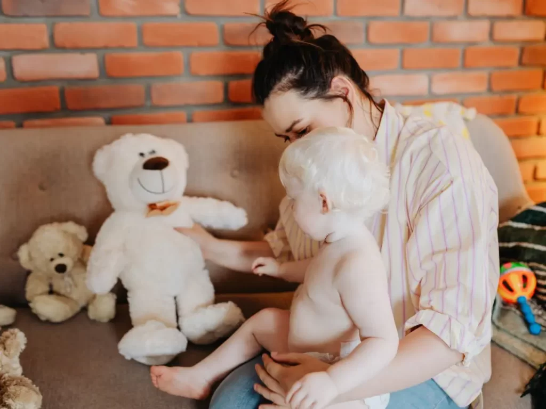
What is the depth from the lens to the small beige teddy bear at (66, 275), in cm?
130.8
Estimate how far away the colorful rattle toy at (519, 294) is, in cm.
120.5
